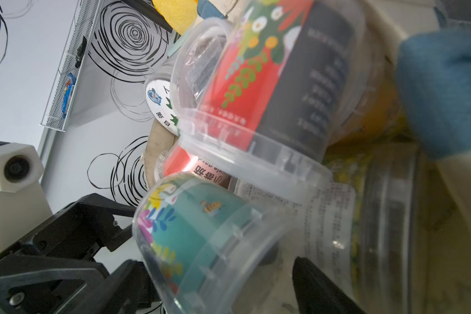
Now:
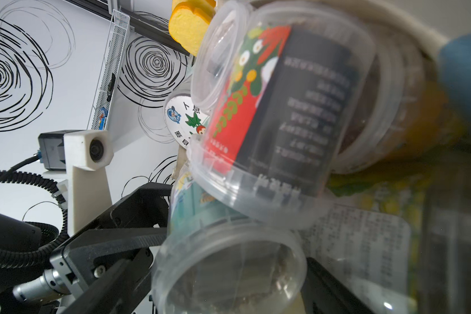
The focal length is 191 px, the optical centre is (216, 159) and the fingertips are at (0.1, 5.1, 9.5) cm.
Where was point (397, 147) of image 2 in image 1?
[356, 130]
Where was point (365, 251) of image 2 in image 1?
[321, 213]
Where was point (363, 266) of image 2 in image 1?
[319, 226]
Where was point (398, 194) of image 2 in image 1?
[348, 167]
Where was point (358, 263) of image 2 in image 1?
[316, 224]
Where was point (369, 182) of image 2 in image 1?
[328, 159]
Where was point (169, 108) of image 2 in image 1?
[149, 90]
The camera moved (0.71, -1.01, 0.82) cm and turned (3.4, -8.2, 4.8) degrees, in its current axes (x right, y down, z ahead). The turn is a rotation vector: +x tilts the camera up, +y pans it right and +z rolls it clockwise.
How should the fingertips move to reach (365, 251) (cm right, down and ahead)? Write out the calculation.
Match in image 1: (321, 213)
Lens distortion: small
With the camera's turn undone = (321, 213) rotated by (-3.4, 8.2, -4.8) degrees = (368, 220)
Shift in y = 220 - 251 = -31 px
Pixels from centre = 220 - 159 = 61 px
Depth = (focal length * move down - pixels from centre * move ahead) / shift = (191 * (-1.01) - 61 * 0.82) / (-31) = (-192.91 - 50.02) / (-31) = -242.93 / (-31) = 7.8 cm
Right of the camera: about 6.2 cm
Down from the camera: about 3.5 cm
Offset = (right, down, depth) - fingertips = (6.2, 3.5, 7.8) - (0.1, 5.1, 9.5) = (6.1, -1.6, -1.7) cm
Is that point where the fingertips would close? no
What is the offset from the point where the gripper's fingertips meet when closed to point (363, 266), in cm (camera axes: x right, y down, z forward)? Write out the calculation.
Match in image 1: (319, 226)
Lens distortion: small
With the camera's turn undone = (319, 226) rotated by (-3.4, 8.2, -4.8) degrees = (367, 235)
Shift in y = 235 - 266 = -31 px
Pixels from centre = 235 - 159 = 76 px
Depth = (focal length * move down - pixels from centre * move ahead) / shift = (191 * (-1.01) - 76 * 0.82) / (-31) = (-192.91 - 62.32) / (-31) = -255.23 / (-31) = 8.2 cm
Right of the camera: about 6.4 cm
Down from the camera: about 4.3 cm
Offset = (right, down, depth) - fingertips = (6.4, 4.3, 8.2) - (0.1, 5.1, 9.5) = (6.3, -0.8, -1.3) cm
Is that point where the fingertips would close? no
